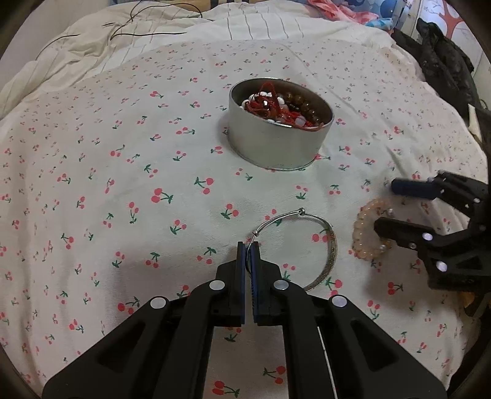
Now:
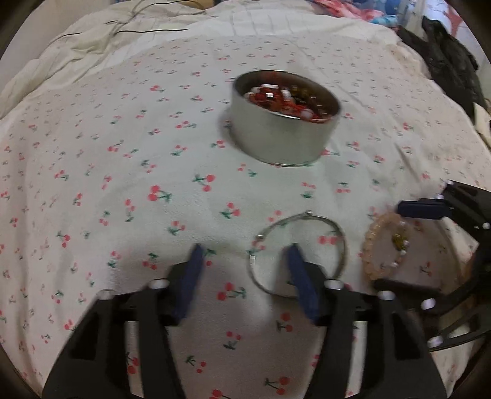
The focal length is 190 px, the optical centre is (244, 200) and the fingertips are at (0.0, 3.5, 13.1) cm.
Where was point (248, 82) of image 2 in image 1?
[244, 90]
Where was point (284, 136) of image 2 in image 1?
[278, 143]
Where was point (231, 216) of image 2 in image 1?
[229, 217]
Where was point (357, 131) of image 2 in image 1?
[349, 135]
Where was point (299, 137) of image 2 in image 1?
[293, 144]
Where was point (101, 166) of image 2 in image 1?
[103, 170]
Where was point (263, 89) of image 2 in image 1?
[259, 97]
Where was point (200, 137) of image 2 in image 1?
[199, 142]
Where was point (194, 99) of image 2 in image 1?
[193, 105]
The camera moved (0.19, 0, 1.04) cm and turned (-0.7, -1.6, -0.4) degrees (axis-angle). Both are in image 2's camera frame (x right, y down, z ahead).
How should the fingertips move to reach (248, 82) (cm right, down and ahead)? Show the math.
Same point in image 1: (244, 90)
Lens distortion: too large to triangulate
Depth ≈ 16.0 cm
Right of the camera ≈ 0.4 cm
Down from the camera ≈ -11.6 cm
Offset = (right, down, depth) - fingertips = (0.4, -11.6, 16.0) - (0.0, 3.5, 13.1) = (0.4, -15.1, 2.9) cm
Between the fingers? no
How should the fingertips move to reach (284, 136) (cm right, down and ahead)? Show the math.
Same point in image 1: (278, 143)
Lens distortion: small
Corrected for the turn = (278, 143) rotated by (0.7, 1.6, 0.4) degrees = (284, 140)
Parallax in y = 140 - 136 = 4 px, too small to triangulate
Depth ≈ 13.0 cm
Right of the camera ≈ 2.9 cm
Down from the camera ≈ -4.6 cm
Offset = (right, down, depth) - fingertips = (2.9, -4.6, 13.0) - (0.0, 3.5, 13.1) = (2.9, -8.1, -0.1) cm
Between the fingers? no
